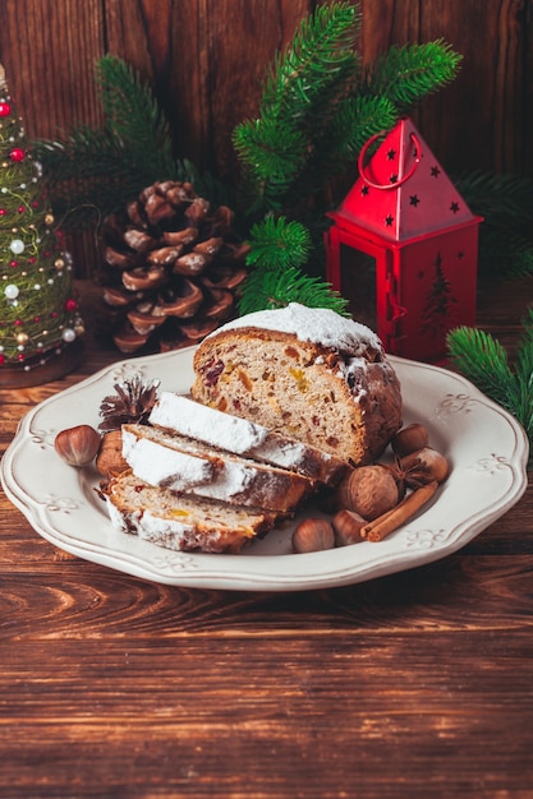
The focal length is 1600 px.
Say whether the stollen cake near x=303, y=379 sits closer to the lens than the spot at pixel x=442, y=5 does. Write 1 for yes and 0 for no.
1
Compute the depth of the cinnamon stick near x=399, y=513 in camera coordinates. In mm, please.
About 823mm.
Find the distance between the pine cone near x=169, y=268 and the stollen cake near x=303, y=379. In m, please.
0.175m or so.
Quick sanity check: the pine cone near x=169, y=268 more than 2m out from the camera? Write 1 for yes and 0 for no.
0
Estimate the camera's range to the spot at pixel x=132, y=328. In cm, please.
That's 104.8cm.
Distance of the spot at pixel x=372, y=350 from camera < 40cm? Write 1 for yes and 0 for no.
0
